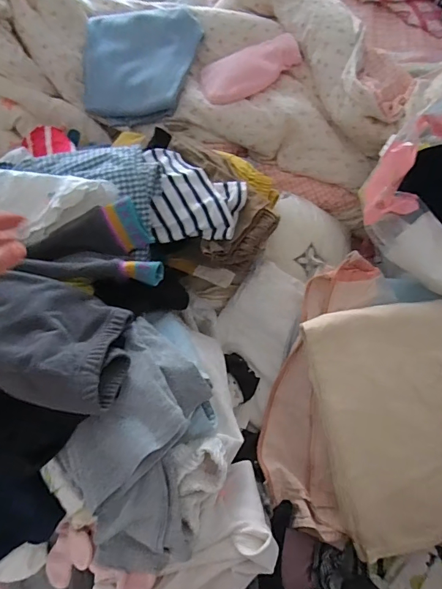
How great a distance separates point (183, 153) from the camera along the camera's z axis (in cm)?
71.2

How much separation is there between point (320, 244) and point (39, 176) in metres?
0.45

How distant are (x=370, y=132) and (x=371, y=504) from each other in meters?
0.59

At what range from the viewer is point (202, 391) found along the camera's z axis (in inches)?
20.12

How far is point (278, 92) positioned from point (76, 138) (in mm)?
401

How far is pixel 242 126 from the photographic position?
0.76 metres

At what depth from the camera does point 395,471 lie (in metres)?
0.59

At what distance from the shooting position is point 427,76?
0.80m

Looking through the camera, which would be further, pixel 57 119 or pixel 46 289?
pixel 57 119

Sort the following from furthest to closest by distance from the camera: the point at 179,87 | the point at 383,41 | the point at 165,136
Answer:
the point at 383,41
the point at 179,87
the point at 165,136

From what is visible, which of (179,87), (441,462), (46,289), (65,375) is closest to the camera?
(65,375)

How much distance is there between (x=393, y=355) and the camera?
1.903 ft

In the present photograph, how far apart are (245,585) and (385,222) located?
50.7 cm

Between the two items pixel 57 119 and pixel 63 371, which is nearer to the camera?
pixel 63 371

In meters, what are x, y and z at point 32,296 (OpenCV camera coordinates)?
(-0.224, 0.002, 0.500)

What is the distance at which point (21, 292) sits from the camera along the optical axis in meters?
0.50

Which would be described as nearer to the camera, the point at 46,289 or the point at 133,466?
the point at 133,466

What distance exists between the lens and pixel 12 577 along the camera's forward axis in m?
0.57

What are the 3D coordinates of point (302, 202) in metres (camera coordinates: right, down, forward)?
(0.139, -0.157, 0.720)

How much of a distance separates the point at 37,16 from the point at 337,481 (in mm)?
925

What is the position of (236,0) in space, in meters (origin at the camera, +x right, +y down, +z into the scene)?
(0.030, -0.575, 0.822)

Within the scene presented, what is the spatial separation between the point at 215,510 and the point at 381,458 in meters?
0.25

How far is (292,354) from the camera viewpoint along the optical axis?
63.5 centimetres
